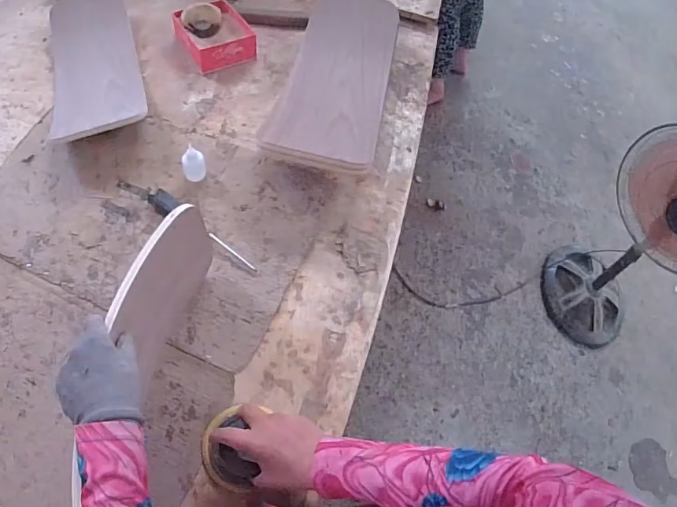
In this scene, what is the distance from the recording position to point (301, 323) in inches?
26.31

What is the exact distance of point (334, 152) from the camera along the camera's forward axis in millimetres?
708

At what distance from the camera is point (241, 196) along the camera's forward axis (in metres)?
0.751

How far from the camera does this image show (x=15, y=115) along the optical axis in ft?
2.597

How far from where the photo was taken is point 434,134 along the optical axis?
1900mm

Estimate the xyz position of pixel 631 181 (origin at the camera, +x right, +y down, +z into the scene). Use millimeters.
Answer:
(854, -226, 1200)

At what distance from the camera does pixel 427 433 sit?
1.369 meters

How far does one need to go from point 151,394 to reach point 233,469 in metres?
0.165

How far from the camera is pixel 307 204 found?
75.9 cm

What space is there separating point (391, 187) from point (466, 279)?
947 millimetres

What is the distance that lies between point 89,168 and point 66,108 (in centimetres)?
14.2

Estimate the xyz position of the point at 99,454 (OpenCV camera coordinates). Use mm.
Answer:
(-201, 173, 353)

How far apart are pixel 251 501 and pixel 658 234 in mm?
1243

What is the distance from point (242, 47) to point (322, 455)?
0.754 metres

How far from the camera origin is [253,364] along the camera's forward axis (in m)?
0.631

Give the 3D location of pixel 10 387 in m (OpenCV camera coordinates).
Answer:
(-0.456, 0.183, 0.549)

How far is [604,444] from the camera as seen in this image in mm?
1423
